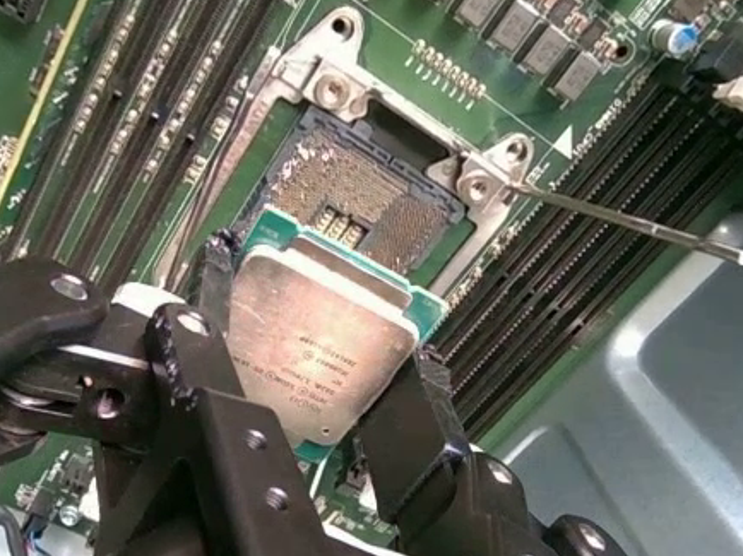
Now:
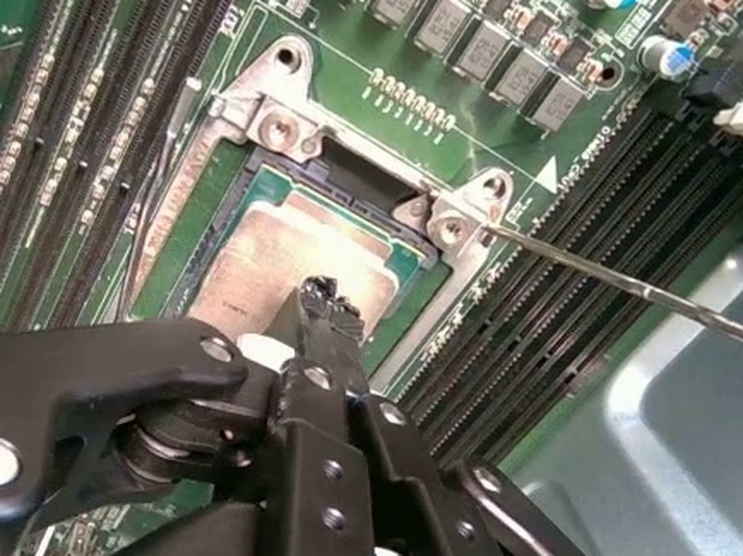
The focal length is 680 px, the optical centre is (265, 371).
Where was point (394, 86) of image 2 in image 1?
[434, 56]
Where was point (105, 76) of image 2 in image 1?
[180, 36]
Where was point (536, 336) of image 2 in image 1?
[547, 291]
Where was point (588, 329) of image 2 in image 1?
[594, 285]
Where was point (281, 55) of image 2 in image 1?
[336, 24]
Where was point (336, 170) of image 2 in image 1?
[378, 130]
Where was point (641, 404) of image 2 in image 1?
[640, 356]
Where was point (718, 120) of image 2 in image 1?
[716, 94]
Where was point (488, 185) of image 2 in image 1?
[511, 149]
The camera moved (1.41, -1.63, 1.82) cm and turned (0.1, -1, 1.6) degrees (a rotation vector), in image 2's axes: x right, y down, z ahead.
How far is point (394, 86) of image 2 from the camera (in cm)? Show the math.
In image 1: (434, 56)
Lens distortion: small
Corrected for the turn = (434, 56) rotated by (-0.1, 1, -1.6) degrees = (438, 51)
Disparity in x = 438 − 394 = 44 px
Pixels from centre = 438 − 265 = 173 px
Depth = (focal length × move right − pixels from centre × move ahead) / disparity = (680 × 1.41 − 173 × 1.82) / 44 = (958.8 − 314.86) / 44 = 643.94 / 44 = 14.6 cm
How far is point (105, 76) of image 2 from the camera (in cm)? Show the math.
In image 1: (180, 36)
Lens distortion: small
Corrected for the turn = (180, 36) rotated by (-0.1, 1, -1.6) degrees = (183, 41)
Disparity in x = 183 − 105 = 78 px
Pixels from centre = 183 − 265 = -82 px
Depth = (focal length × move right − pixels from centre × move ahead) / disparity = (680 × 1.41 − (-82) × 1.82) / 78 = (958.8 − (-149.24)) / 78 = 1108.04 / 78 = 14.2 cm
